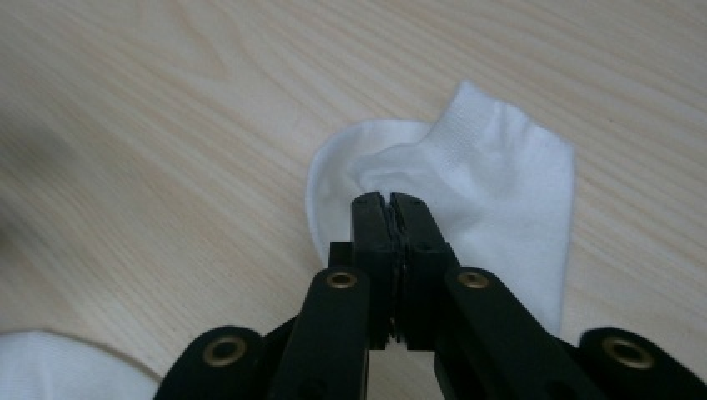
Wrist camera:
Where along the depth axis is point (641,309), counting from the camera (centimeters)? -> 13.3
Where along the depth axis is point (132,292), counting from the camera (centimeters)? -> 12.9
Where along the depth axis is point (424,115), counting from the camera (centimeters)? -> 16.1
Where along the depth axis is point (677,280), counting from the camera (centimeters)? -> 13.8
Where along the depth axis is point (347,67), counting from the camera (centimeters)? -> 16.9
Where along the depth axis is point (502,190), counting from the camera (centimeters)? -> 14.2
